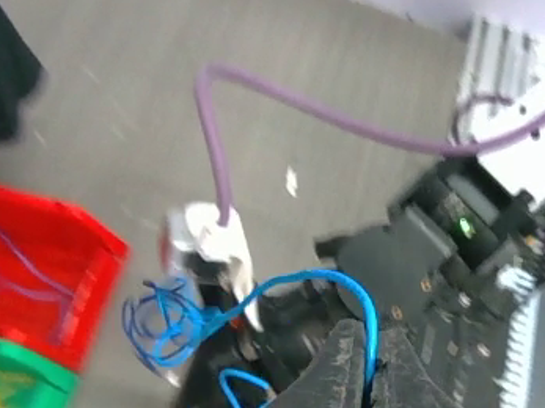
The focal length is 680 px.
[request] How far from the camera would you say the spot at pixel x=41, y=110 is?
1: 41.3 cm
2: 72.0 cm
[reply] 2: 72.0 cm
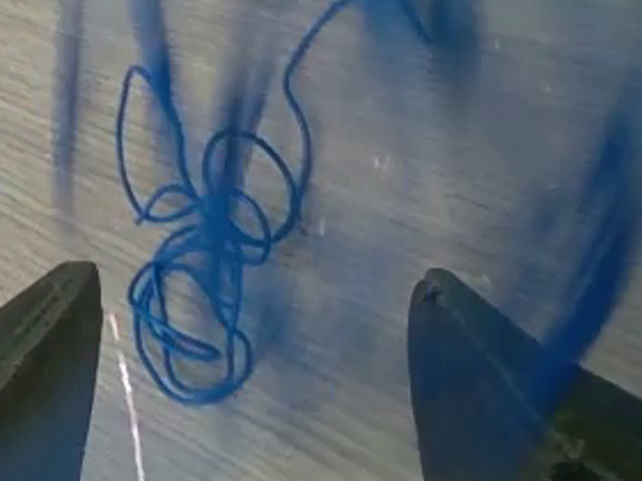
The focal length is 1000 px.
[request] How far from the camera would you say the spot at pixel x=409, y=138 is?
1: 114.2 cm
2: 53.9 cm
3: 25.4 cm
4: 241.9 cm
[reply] 3: 25.4 cm
